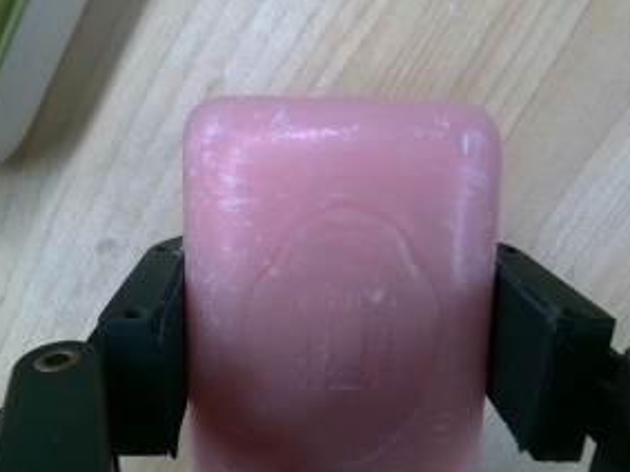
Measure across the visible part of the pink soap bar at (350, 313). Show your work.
Physical size ≈ 4.6 cm
Endpoints: (188, 313), (488, 313)
Size in pixels = 488 - 188 = 300 px
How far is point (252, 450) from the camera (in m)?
0.072
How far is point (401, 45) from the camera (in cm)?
11.1
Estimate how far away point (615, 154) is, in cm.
11.4
